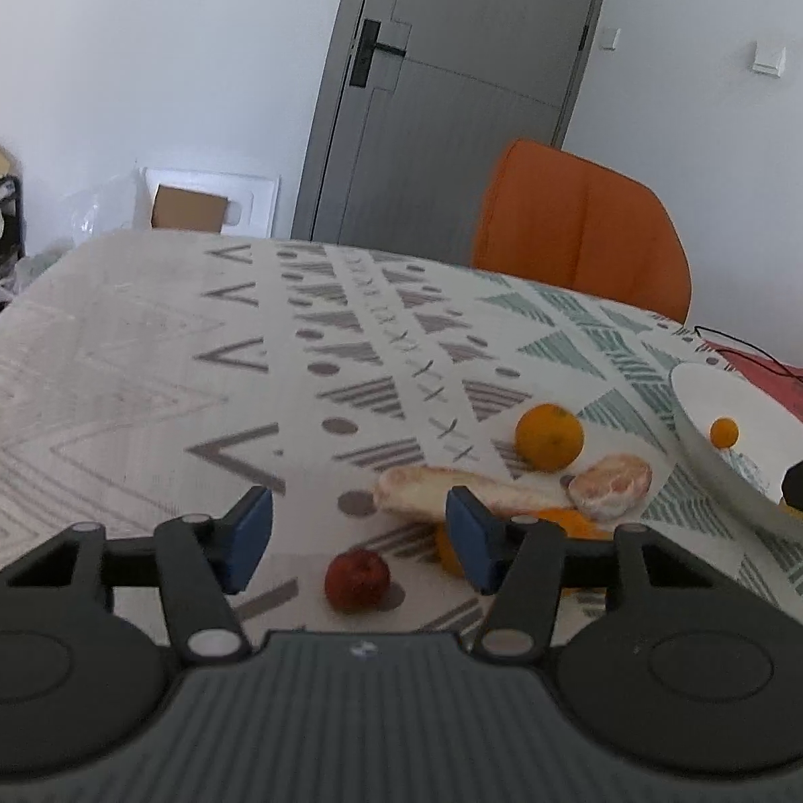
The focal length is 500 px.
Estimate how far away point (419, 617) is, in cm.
17.2
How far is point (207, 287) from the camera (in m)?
0.354
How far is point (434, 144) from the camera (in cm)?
153.4
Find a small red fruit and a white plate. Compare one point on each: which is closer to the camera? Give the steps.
Small red fruit: at (357, 577), depth ≈ 16.3 cm
White plate: at (775, 432), depth ≈ 33.1 cm
Comparison: 16.3 < 33.1
Closer to the camera: small red fruit
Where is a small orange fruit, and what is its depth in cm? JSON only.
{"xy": [547, 432], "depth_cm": 25.1}
